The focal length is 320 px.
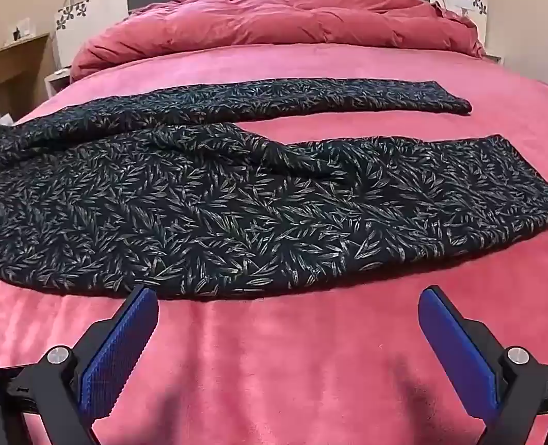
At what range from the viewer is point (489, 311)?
14.7cm

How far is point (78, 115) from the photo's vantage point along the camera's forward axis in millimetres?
358

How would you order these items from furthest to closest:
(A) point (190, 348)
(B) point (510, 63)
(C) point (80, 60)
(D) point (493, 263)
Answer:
(B) point (510, 63) → (C) point (80, 60) → (D) point (493, 263) → (A) point (190, 348)

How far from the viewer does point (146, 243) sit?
0.198 m

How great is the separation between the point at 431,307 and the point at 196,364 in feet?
0.352

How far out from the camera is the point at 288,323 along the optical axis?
0.157 m

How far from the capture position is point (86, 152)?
11.77 inches

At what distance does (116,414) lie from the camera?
115 millimetres

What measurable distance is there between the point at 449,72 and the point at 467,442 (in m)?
0.797

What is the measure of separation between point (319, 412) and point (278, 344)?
41mm

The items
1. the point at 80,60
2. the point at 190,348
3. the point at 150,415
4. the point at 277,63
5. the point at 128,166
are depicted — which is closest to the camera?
the point at 150,415

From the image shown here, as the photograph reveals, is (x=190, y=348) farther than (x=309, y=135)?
No

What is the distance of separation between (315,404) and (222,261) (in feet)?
0.322

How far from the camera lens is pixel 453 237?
0.187m

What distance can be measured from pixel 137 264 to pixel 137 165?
12.2 centimetres

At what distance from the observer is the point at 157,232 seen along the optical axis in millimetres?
206

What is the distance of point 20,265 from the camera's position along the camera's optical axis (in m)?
0.181

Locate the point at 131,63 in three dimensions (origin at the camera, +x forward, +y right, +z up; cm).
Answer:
(87.6, -47.7, 51.2)

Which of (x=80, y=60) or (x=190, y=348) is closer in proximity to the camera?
(x=190, y=348)

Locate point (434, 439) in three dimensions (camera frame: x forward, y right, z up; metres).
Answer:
(0.100, 0.066, -0.095)

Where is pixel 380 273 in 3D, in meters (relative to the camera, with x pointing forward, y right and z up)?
(0.181, 0.063, -0.031)

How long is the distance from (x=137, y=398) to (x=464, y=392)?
133 mm
